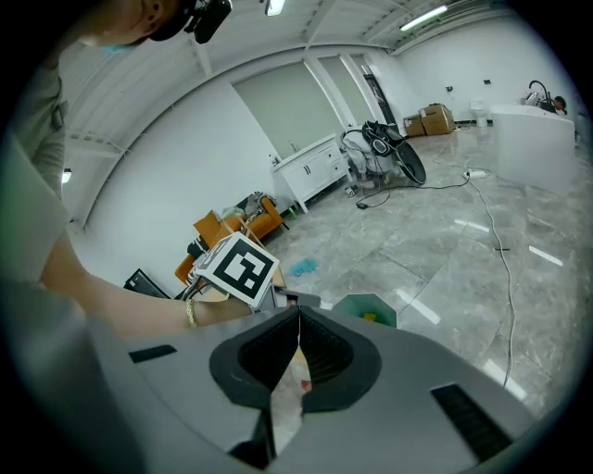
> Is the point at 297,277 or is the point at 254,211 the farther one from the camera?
The point at 254,211
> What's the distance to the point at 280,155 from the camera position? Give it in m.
2.12 meters
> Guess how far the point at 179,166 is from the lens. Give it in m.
1.64 meters
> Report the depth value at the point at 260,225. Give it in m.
1.71 meters
